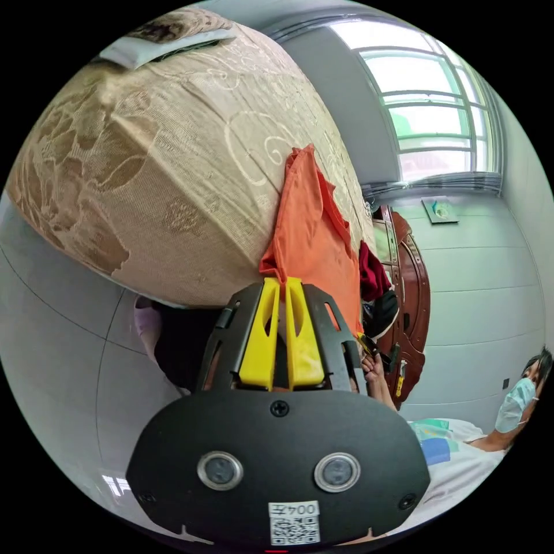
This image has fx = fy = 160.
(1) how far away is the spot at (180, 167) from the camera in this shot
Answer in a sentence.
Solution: In this image, the depth of the spot at (180, 167) is roughly 0.12 m.
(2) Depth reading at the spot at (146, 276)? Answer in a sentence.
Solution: Judging by eye, the spot at (146, 276) is 0.17 m from the camera.
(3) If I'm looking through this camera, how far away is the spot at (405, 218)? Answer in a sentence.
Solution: The distance between the camera and the spot at (405, 218) comes out to 2.03 m.
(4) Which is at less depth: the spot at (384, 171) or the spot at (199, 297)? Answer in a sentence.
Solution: Between the spot at (384, 171) and the spot at (199, 297), the one closer to the camera is the spot at (199, 297).
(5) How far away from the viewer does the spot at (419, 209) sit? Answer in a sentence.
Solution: The spot at (419, 209) is at a depth of 1.93 m.
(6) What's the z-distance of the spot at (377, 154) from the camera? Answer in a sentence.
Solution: From the lens, the spot at (377, 154) is about 1.73 m away.
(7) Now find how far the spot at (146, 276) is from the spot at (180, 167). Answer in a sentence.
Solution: distance from the spot at (180, 167) to the spot at (146, 276) is roughly 0.14 m
